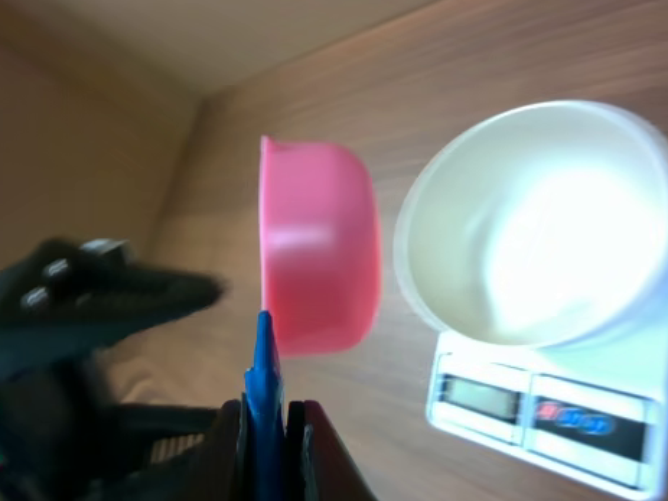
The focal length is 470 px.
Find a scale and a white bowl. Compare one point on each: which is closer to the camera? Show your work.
Scale: pixel (570, 404), depth ≈ 31.2 cm
White bowl: pixel (544, 215), depth ≈ 34.6 cm
Comparison: 31.2 < 34.6
Answer: scale
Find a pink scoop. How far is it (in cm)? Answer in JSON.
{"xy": [319, 217], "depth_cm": 13.2}
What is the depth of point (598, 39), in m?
0.40
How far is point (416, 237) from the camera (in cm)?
36.5
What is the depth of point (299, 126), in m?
0.70
